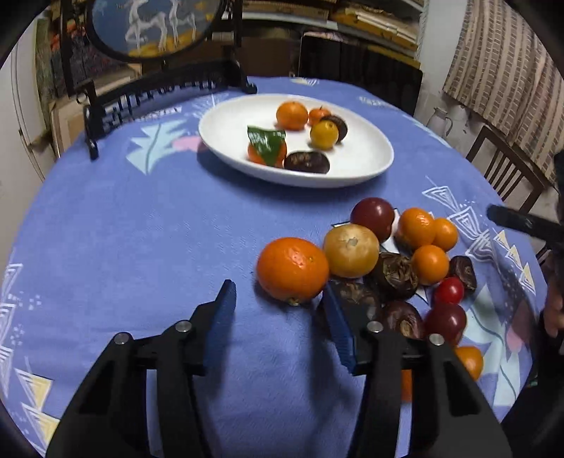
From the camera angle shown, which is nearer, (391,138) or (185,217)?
(185,217)

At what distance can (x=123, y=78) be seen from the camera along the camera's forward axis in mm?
689

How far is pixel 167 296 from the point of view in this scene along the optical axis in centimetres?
13.6

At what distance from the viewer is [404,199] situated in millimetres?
235

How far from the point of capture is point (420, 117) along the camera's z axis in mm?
1245

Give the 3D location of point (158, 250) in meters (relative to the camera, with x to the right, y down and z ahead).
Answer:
(-0.100, 0.015, 0.159)

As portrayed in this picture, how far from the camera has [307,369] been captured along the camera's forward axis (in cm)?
11.6

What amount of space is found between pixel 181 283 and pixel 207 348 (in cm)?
8.9

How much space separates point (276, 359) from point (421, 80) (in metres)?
1.878

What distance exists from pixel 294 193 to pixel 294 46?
1.209 m

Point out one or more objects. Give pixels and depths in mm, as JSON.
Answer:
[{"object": "blue tablecloth", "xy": [141, 246], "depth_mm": 159}, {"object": "green leaf", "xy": [266, 141], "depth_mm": 196}]

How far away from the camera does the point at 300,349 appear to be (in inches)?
4.87

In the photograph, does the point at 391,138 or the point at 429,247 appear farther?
the point at 391,138

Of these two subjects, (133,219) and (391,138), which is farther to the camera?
(391,138)

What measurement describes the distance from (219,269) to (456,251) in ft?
0.831

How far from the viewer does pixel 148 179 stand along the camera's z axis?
21.4cm

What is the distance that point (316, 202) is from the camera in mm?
211

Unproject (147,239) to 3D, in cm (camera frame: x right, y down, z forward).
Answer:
(-11.5, 0.6, 16.5)
